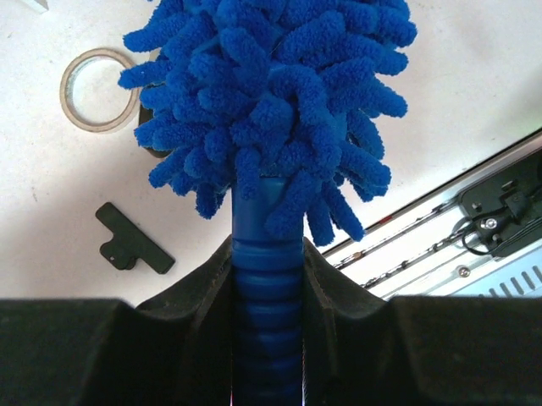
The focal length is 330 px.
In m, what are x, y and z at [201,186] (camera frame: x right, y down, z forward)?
(-0.024, -0.006, 0.114)

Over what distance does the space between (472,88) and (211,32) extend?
0.311 meters

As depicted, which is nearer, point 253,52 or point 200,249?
point 253,52

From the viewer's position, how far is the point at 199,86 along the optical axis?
99mm

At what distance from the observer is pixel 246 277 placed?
0.108m

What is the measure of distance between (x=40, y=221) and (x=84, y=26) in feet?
0.741

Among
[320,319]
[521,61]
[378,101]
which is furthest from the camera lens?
[521,61]

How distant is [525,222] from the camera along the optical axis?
29.9 centimetres

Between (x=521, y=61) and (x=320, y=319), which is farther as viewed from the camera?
(x=521, y=61)

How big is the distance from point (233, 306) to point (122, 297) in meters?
0.304

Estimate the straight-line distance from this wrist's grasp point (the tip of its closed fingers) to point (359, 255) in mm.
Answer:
204

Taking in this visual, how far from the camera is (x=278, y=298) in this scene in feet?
0.351

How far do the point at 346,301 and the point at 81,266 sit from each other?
372 mm

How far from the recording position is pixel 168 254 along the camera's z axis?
0.355m

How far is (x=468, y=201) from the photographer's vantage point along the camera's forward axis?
1.016ft

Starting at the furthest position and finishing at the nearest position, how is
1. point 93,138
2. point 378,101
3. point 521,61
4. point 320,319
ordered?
1. point 93,138
2. point 521,61
3. point 378,101
4. point 320,319

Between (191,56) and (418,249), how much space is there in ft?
0.962

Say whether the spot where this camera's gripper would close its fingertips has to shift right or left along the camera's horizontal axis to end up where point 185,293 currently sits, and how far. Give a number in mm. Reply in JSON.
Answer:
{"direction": "left", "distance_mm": 20}

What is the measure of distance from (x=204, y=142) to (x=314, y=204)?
0.041 metres

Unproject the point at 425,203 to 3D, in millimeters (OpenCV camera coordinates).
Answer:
(150, 1, 323)

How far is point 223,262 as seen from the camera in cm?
10.8

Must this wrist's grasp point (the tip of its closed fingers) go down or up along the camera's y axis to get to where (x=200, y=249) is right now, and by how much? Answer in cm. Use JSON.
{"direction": "down", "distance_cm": 3.1}

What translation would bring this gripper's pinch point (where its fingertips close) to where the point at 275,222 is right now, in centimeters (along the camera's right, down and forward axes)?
(0.3, -1.2, -4.5)

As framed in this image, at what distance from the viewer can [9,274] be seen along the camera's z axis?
0.378 m

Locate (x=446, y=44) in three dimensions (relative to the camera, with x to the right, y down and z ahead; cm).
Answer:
(17.1, -15.5, 32.2)

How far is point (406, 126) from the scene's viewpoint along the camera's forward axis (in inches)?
12.82

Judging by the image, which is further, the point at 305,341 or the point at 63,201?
the point at 63,201
